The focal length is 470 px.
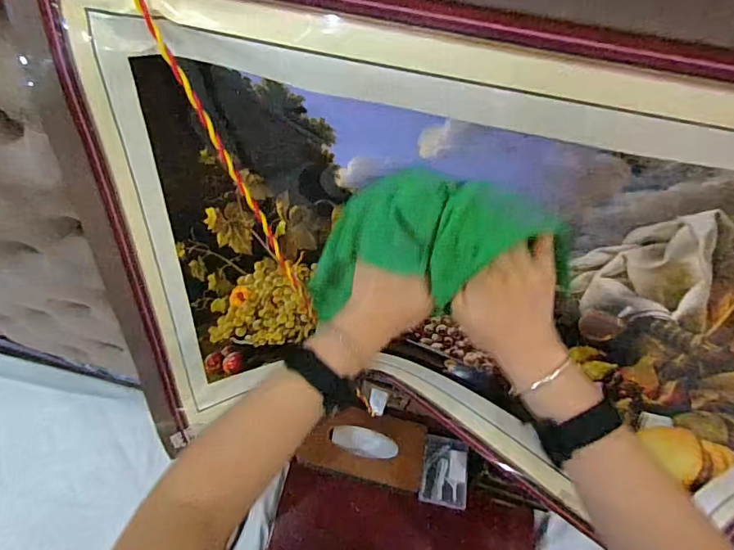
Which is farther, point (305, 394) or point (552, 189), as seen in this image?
point (305, 394)

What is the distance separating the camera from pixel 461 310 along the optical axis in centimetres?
44.4

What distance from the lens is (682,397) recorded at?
0.515 metres

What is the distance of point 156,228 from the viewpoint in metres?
0.462

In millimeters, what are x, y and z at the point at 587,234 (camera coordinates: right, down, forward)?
(188, -35, 420)

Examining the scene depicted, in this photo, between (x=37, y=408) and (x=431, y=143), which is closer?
(x=431, y=143)

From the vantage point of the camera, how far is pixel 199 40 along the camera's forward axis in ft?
1.098

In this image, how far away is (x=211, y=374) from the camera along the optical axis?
0.613m

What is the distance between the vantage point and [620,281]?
461 mm

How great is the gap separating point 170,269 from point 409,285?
25.8 centimetres

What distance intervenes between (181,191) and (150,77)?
4.29 inches

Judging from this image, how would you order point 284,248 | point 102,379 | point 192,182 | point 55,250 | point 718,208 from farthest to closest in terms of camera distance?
point 102,379 → point 55,250 → point 284,248 → point 192,182 → point 718,208

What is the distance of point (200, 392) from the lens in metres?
0.610

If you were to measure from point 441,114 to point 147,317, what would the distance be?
397 mm

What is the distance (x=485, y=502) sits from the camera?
0.941 meters

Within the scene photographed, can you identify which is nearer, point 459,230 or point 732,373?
point 459,230

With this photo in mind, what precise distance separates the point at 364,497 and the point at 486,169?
30.85 inches

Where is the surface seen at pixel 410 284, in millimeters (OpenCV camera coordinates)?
(40, 9, 451)

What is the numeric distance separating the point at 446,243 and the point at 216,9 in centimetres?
25.2

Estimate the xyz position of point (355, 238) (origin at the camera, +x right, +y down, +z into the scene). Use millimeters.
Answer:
(-13, -35, 457)

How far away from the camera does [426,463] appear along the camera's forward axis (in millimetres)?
964

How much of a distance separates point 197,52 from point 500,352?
0.352 metres

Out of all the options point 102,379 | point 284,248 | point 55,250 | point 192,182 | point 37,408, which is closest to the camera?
point 192,182
